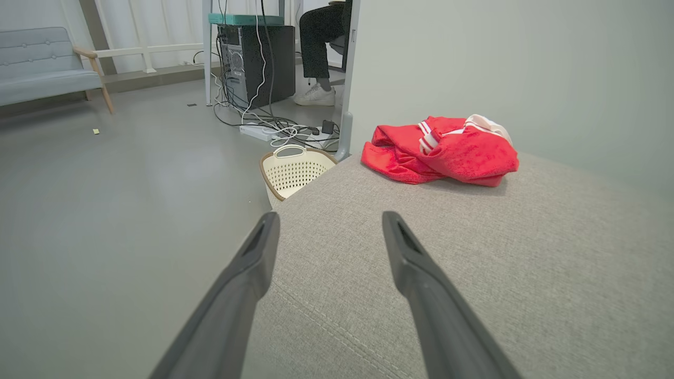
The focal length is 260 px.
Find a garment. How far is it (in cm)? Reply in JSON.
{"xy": [459, 149], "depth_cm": 29.6}
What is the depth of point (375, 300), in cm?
20.8
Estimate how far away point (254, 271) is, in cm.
7.5
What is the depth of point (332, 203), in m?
0.307
